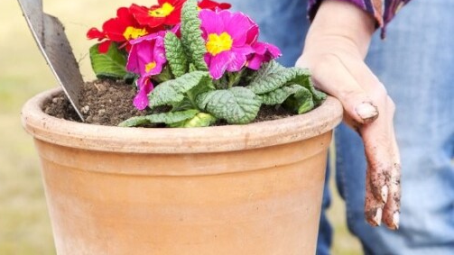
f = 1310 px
1. What would a ruler say the clay pot rim is, lengthwise? Report lengths in m.
~0.28 m
2. Quick question, how long is the primrose plant at pixel x=196, y=63? Report lengths in m.
~0.23 m
3. Camera distance of the clay pot rim? Report lengths in m.
~1.13 m
4. Could you work out the distance between the clay pot rim at pixel x=176, y=134 and the garden trowel at pixel x=34, y=0? Report lengths in m.
~0.25 m
